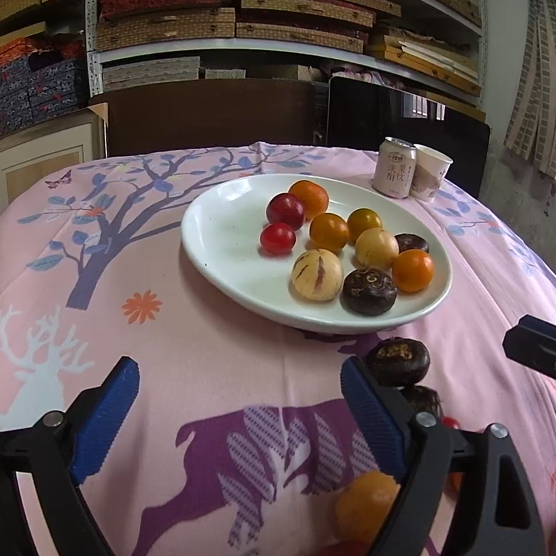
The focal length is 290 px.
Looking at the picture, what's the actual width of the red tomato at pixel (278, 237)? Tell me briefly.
About 3.2 centimeters, judging by the image.
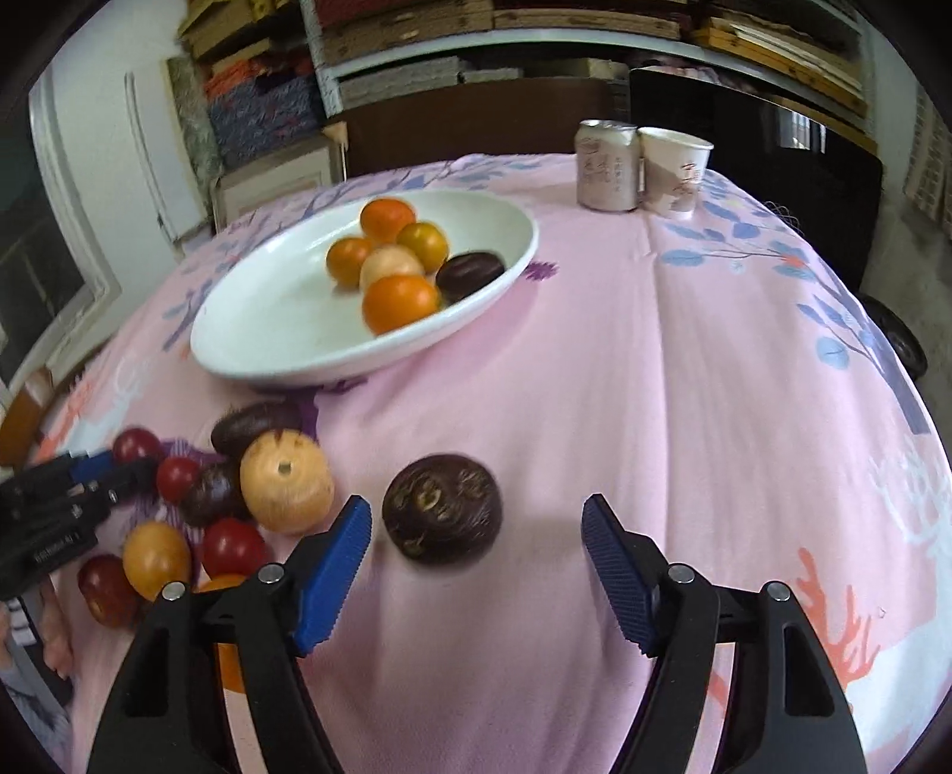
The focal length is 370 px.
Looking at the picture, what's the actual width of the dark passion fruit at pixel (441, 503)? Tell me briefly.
About 3.9 centimeters, judging by the image.
